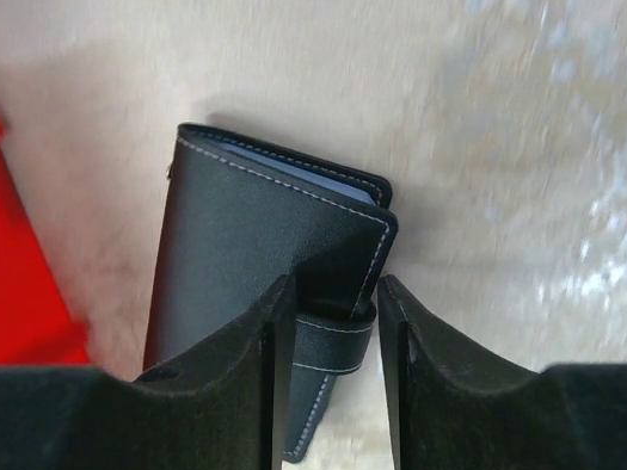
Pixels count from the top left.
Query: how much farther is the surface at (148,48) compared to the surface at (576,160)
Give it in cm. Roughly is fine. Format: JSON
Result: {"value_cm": 3}
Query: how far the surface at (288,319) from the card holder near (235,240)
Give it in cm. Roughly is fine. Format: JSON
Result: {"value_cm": 4}
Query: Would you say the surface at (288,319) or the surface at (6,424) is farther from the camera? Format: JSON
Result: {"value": "surface at (288,319)"}
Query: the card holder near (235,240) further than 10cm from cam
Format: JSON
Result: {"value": true}
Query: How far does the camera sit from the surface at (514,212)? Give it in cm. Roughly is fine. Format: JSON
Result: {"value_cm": 14}
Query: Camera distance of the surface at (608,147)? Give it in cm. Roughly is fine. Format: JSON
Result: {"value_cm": 13}
